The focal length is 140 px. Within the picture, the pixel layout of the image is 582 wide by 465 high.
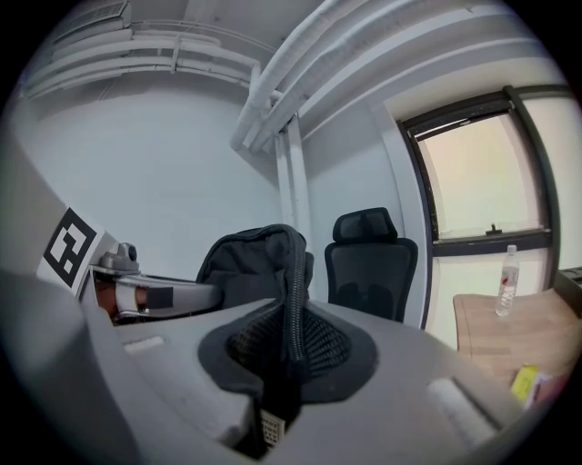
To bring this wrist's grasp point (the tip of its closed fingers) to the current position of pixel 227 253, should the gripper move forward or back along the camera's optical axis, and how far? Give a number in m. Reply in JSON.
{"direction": "forward", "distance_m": 0.044}

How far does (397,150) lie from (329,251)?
2.334 feet

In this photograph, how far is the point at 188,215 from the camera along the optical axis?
89.6cm

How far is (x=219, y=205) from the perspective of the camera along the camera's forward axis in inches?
41.13

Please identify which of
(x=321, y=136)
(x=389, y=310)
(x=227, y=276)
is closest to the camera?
(x=227, y=276)

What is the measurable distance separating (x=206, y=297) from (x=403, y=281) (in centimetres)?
74.9

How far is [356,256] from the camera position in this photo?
28.72 inches

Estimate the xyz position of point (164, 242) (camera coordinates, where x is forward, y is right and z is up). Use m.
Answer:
(0.779, -0.920, -0.076)

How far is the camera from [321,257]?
1.053m

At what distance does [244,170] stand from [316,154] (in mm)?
676

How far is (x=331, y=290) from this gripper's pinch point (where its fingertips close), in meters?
0.805

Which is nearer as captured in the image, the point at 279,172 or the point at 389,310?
the point at 389,310

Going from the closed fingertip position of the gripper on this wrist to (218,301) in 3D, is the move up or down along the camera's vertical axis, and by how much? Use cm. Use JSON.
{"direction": "down", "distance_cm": 3.2}

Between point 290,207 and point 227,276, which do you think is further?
point 290,207

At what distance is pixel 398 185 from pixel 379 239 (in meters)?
0.297

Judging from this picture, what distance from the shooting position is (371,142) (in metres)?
0.661

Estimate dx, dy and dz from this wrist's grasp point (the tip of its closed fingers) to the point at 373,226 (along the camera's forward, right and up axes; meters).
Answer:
(0.557, 0.441, 0.080)

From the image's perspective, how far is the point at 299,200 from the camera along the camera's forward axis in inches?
35.11

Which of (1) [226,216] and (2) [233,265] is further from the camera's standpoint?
(1) [226,216]

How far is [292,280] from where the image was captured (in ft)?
0.311

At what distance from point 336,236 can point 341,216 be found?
12.5 centimetres

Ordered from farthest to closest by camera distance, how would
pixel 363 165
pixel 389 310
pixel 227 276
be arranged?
pixel 363 165 → pixel 389 310 → pixel 227 276

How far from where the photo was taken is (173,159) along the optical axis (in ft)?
2.695

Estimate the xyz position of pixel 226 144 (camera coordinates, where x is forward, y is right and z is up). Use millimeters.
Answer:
(1095, -607, 819)

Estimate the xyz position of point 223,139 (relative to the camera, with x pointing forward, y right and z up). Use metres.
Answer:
(1.075, -0.644, 0.875)

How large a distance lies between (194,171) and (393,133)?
1396 millimetres

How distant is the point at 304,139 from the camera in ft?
3.640
